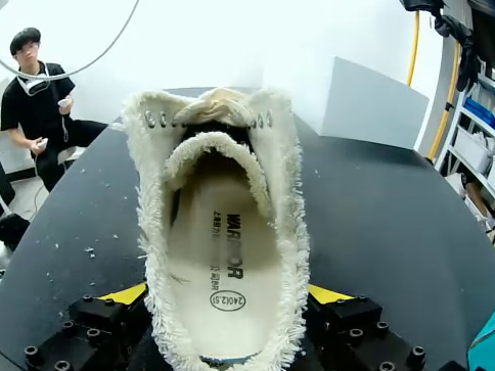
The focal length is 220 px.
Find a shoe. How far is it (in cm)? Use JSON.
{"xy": [218, 203], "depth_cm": 13.6}
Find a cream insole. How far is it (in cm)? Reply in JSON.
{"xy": [224, 249], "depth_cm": 12.0}
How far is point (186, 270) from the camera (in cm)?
10.8
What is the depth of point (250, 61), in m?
1.213
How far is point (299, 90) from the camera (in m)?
0.365
